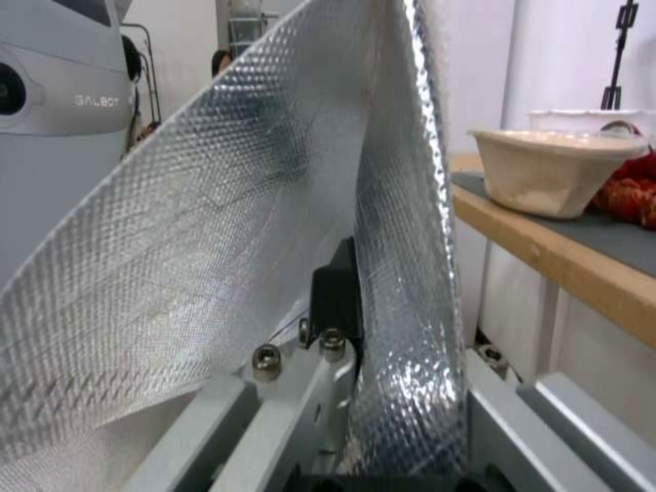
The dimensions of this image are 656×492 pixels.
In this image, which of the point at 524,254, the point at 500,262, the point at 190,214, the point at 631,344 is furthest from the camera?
the point at 500,262

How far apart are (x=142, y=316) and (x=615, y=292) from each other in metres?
0.275

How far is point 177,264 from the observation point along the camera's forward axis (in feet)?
0.412

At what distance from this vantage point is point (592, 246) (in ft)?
0.917

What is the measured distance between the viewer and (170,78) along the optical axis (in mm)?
3344

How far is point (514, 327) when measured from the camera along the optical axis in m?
1.322

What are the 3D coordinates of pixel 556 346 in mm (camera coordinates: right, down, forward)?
(731, 235, 1064)

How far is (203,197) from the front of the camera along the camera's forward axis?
0.399 feet

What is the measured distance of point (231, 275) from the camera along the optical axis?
143 mm

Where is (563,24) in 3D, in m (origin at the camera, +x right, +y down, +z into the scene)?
(0.737, -0.532, 1.037)

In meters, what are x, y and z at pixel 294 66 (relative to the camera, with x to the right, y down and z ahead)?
(-0.013, -0.049, 0.118)

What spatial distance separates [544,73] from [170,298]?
1354mm

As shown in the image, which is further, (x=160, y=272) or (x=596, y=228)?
(x=596, y=228)

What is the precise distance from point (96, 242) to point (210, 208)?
0.123 feet

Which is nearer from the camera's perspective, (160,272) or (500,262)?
(160,272)

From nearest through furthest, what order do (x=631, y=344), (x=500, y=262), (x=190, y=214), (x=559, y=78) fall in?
(x=190, y=214)
(x=631, y=344)
(x=559, y=78)
(x=500, y=262)

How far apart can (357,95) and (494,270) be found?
1.485m

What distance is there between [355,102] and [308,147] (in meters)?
0.023

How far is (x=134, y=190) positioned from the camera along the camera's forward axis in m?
0.108

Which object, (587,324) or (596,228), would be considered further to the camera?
(587,324)

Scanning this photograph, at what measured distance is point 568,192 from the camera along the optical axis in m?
0.322

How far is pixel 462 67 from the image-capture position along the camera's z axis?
1261 millimetres

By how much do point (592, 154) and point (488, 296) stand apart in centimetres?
130.8
